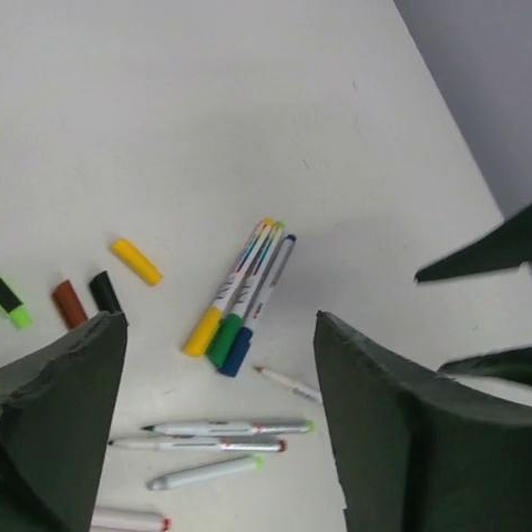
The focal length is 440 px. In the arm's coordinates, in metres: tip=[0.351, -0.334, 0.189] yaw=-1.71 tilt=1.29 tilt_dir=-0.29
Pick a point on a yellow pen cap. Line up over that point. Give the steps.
Yellow pen cap: at (124, 249)
Going straight down, the gripper lands at: (103, 378)
Offset right in the picture ≈ 0.003 m
Offset up in the picture ≈ 0.089 m
Picture right, in the arm's axes = (cos(yaw), sin(yaw)) = (cos(-1.71), sin(-1.71)) = (-0.139, -0.990)
Picture up, in the arm's axes = (-sin(yaw), cos(yaw)) = (0.990, -0.139)
Move = offset right * picture right + offset up * picture up = 0.003 * (-0.139, -0.990) + 0.089 * (0.990, -0.139) = (0.088, -0.015) m
Target = tip + move = (0.351, -0.334) + (0.088, -0.015) = (0.439, -0.349) m
Distance to move = sqrt(0.088^2 + (-0.015)^2) = 0.089 m
Already lined up (within 0.02 m)? 0.089 >= 0.02, so no
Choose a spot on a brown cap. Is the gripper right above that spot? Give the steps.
Brown cap: at (65, 298)
Going straight down, the gripper lands at: (103, 378)
Offset right in the picture ≈ -0.032 m
Offset up in the picture ≈ 0.047 m
Picture right, in the arm's axes = (cos(yaw), sin(yaw)) = (cos(-1.71), sin(-1.71)) = (-0.139, -0.990)
Picture up, in the arm's axes = (-sin(yaw), cos(yaw)) = (0.990, -0.139)
Move = offset right * picture right + offset up * picture up = -0.032 * (-0.139, -0.990) + 0.047 * (0.990, -0.139) = (0.051, 0.025) m
Target = tip + move = (0.351, -0.334) + (0.051, 0.025) = (0.402, -0.309) m
Distance to move = sqrt(0.051^2 + 0.025^2) = 0.057 m
Lined up (within 0.02 m)? 0.057 >= 0.02, so no
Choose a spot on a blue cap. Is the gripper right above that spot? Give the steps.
Blue cap: at (241, 346)
Going straight down, the gripper lands at: (103, 378)
Offset right in the picture ≈ 0.097 m
Offset up in the picture ≈ 0.029 m
Picture right, in the arm's axes = (cos(yaw), sin(yaw)) = (cos(-1.71), sin(-1.71)) = (-0.139, -0.990)
Picture up, in the arm's axes = (-sin(yaw), cos(yaw)) = (0.990, -0.139)
Move = offset right * picture right + offset up * picture up = 0.097 * (-0.139, -0.990) + 0.029 * (0.990, -0.139) = (0.015, -0.100) m
Target = tip + move = (0.351, -0.334) + (0.015, -0.100) = (0.366, -0.434) m
Distance to move = sqrt(0.015^2 + (-0.100)^2) = 0.101 m
Lined up (within 0.02 m)? 0.101 >= 0.02, so no
